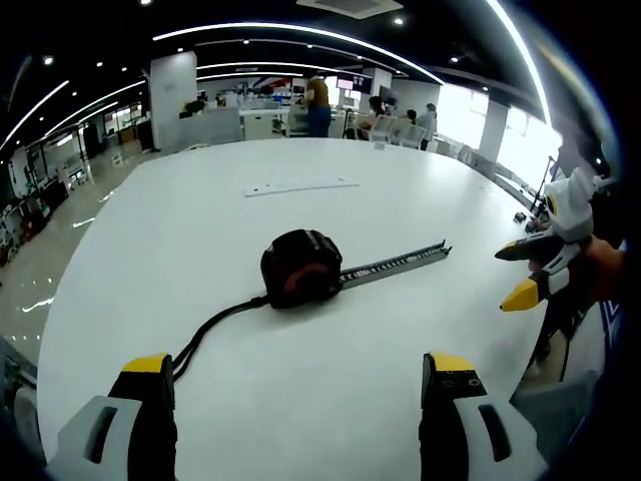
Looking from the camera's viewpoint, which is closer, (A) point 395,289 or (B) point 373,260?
(A) point 395,289

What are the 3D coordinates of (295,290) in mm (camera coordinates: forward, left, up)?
(224, 13, -39)

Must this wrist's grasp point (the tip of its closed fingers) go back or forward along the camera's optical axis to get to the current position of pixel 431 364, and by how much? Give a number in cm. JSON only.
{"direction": "back", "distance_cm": 3.1}

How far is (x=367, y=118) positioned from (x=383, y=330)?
3.539m

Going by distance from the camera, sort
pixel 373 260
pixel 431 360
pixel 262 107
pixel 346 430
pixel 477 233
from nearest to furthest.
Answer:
1. pixel 431 360
2. pixel 346 430
3. pixel 373 260
4. pixel 477 233
5. pixel 262 107

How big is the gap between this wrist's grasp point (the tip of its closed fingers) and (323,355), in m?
0.104

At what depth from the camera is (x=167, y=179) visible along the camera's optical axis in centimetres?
52.8

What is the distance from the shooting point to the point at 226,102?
4137 millimetres

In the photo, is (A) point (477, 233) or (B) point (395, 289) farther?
(A) point (477, 233)

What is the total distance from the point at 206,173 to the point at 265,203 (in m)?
0.284

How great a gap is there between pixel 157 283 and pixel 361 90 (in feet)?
13.343

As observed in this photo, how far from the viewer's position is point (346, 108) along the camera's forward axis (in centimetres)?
309.2

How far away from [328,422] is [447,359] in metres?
0.135

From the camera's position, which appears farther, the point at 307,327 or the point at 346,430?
the point at 307,327

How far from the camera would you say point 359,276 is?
0.284 meters

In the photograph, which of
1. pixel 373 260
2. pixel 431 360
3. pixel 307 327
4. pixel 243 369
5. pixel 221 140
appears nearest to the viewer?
pixel 431 360

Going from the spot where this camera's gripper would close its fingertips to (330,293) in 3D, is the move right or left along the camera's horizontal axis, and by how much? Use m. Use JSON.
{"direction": "right", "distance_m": 0.023}

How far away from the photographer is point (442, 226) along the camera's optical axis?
16.96 inches

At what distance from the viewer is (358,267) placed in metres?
0.296

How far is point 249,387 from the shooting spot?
0.569ft

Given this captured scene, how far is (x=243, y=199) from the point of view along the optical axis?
0.436m

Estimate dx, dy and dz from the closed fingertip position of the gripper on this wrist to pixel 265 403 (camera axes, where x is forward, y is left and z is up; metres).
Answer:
(0.048, 0.043, -0.083)

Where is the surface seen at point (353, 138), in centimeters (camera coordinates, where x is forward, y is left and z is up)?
(315.5, -75.9, 191.6)

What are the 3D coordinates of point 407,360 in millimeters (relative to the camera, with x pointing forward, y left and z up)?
(202, -113, -121)

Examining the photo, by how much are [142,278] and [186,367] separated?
0.168 m

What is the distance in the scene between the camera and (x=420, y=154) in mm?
1101

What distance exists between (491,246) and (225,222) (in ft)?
2.080
